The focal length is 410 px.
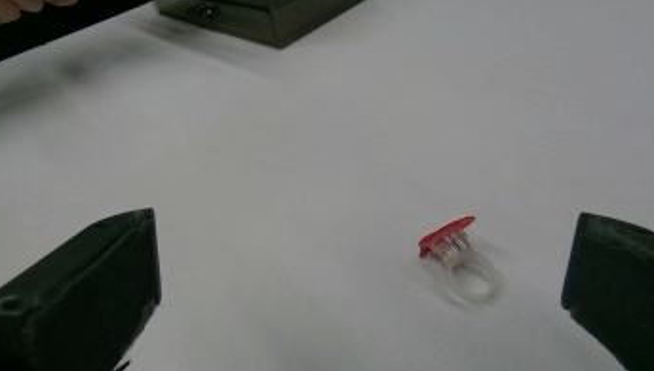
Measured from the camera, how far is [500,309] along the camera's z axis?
162 millimetres

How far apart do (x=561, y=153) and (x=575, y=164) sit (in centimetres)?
1.0

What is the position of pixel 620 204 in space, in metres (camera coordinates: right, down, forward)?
(0.131, 0.009, 0.186)

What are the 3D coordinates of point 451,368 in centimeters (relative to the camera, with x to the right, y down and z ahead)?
(4.5, 6.6, 14.9)

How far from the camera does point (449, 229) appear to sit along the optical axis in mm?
176

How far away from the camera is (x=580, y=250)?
79mm

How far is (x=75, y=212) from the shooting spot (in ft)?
0.83

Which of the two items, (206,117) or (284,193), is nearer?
(284,193)

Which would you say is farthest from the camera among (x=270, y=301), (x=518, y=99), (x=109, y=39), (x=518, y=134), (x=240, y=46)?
(x=109, y=39)

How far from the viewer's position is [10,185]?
290 millimetres

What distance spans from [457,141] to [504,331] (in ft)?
0.38

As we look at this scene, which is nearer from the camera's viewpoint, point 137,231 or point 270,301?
point 137,231

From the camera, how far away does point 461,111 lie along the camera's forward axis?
257mm

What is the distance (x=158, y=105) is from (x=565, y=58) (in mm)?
302

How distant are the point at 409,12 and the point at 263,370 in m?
0.33

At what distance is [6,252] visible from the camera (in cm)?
23.8

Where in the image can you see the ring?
[459,255]

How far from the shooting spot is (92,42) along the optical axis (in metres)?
0.48
